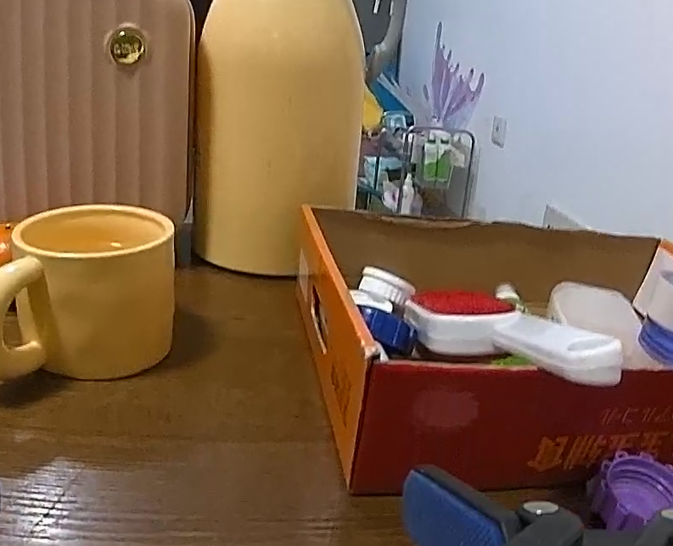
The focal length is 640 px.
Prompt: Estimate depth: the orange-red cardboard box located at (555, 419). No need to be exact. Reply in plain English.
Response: As far as I can tell, the orange-red cardboard box located at (555, 419) is 27 cm from the camera.

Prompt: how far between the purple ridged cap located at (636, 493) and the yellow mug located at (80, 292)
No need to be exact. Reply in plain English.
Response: The real-world distance between the purple ridged cap located at (636, 493) and the yellow mug located at (80, 292) is approximately 30 cm.

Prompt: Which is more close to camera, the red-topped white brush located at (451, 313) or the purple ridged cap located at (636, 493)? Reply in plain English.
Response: Of the red-topped white brush located at (451, 313) and the purple ridged cap located at (636, 493), nearest the camera position is the purple ridged cap.

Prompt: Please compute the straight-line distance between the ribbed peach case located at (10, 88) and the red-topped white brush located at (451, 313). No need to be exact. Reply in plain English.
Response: The segment joining the ribbed peach case located at (10, 88) and the red-topped white brush located at (451, 313) has a length of 35 cm.

